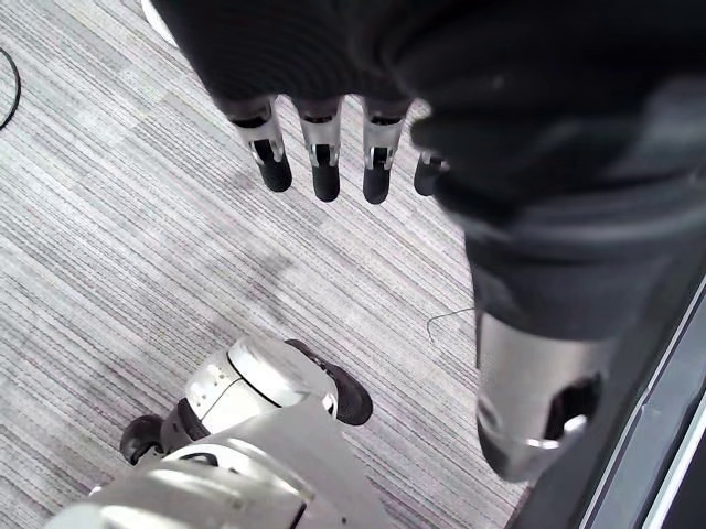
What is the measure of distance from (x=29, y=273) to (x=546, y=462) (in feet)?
2.277

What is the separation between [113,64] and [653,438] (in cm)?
105.8

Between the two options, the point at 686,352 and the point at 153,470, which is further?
the point at 686,352

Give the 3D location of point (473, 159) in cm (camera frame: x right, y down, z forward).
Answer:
(2.0, -2.1, 6.0)

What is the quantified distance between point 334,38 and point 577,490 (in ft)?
2.192

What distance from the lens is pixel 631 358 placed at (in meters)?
0.586

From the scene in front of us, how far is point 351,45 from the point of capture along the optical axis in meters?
0.066

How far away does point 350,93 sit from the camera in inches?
3.34

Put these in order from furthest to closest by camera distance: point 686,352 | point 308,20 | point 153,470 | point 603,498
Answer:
point 686,352 → point 603,498 → point 153,470 → point 308,20

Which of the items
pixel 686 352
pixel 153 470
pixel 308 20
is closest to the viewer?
pixel 308 20

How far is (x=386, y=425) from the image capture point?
1.839 feet

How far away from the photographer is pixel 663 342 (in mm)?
541

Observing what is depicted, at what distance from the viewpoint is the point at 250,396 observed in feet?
0.879

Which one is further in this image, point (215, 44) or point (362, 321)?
point (362, 321)

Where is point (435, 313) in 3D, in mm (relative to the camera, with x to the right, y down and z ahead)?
(131, 72, 608)

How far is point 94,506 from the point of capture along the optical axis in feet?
0.508

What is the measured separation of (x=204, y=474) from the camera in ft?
0.593

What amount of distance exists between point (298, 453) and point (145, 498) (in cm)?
8.9

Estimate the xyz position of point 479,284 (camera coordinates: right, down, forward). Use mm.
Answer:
(26, 2, 76)

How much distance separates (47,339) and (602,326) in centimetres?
67.8

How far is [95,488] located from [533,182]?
67.4 cm

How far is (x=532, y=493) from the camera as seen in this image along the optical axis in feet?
1.899

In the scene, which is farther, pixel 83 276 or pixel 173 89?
pixel 173 89
